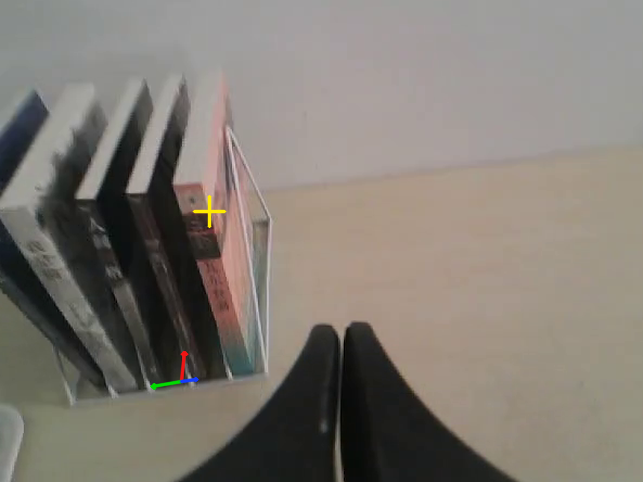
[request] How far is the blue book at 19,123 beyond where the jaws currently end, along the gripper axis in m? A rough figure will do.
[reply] 0.29 metres
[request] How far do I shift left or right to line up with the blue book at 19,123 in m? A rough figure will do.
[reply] left 0.23 metres
